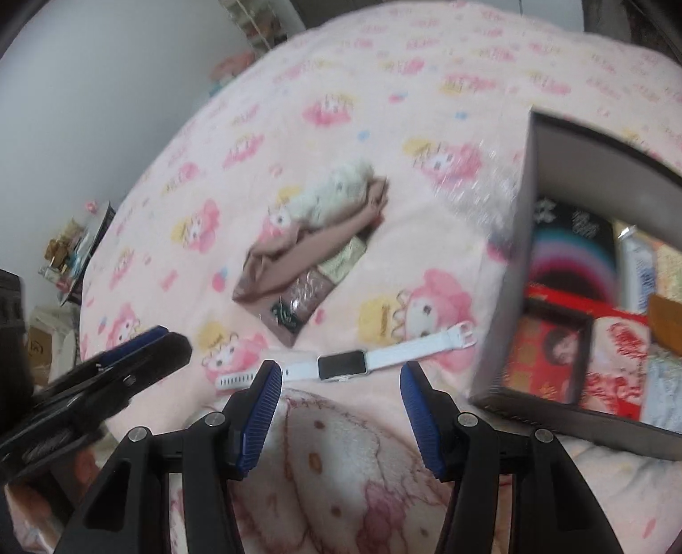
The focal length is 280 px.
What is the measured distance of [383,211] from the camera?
281mm

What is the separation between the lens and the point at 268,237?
1.043 ft

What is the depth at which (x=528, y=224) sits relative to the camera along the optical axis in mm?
145

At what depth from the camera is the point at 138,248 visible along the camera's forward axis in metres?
0.411

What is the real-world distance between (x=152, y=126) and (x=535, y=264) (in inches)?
80.71

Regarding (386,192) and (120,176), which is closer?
(386,192)

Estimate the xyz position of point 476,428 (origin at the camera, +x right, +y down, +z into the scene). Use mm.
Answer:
(41, 45, 66)

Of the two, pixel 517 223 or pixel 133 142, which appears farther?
pixel 133 142

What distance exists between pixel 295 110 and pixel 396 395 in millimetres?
445

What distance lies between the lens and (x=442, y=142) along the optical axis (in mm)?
297

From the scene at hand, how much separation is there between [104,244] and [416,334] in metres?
0.770

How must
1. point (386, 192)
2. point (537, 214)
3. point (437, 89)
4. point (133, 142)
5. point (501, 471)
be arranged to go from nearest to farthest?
point (501, 471) → point (537, 214) → point (386, 192) → point (437, 89) → point (133, 142)

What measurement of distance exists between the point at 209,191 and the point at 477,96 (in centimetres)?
44.7

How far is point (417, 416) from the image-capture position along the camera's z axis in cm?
8.5

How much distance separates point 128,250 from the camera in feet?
1.407

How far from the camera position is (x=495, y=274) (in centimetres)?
21.4

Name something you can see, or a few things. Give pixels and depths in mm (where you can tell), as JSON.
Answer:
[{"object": "bedspread", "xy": [387, 123], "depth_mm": 342}, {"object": "container", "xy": [513, 302]}, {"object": "watch", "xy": [343, 366], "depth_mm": 219}]

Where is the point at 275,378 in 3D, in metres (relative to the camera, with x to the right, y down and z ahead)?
(-0.027, 0.041, 0.105)
